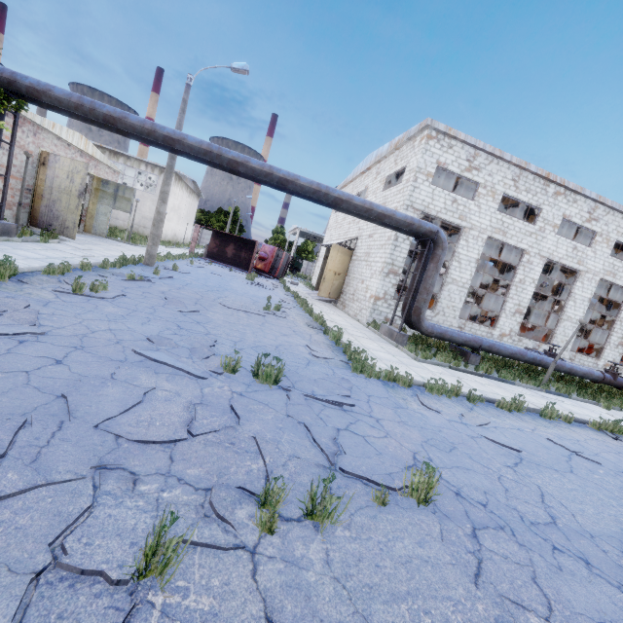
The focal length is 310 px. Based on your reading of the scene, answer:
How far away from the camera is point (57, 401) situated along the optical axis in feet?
11.0

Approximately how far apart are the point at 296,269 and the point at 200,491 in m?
57.6

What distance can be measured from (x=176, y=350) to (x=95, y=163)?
21.9m

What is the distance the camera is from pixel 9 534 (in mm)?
1933

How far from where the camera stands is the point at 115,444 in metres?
2.95

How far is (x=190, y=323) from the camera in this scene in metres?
7.70

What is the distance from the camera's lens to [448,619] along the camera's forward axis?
7.14ft

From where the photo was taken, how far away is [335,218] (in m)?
32.3

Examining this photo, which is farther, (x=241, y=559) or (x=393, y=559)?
(x=393, y=559)

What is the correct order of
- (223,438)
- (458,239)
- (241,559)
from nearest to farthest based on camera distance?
1. (241,559)
2. (223,438)
3. (458,239)

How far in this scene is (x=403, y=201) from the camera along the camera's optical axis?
56.9 ft

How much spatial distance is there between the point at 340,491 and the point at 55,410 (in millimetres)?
3069

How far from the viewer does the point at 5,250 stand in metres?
9.59

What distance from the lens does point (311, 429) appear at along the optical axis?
4273 mm

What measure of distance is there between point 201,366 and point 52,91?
36.1ft

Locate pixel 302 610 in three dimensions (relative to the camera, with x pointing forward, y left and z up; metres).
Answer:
(2.02, 0.06, -1.94)

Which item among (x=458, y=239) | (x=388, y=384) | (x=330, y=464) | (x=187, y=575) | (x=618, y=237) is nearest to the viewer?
(x=187, y=575)

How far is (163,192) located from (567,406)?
19.1 metres

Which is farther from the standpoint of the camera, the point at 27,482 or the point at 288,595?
the point at 27,482

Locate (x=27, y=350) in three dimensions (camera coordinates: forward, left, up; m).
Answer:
(4.20, 3.83, -0.53)

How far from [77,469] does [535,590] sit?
13.4 feet

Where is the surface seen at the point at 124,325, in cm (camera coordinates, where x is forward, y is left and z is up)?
(622, 374, -28)

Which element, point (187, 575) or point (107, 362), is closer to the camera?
point (187, 575)
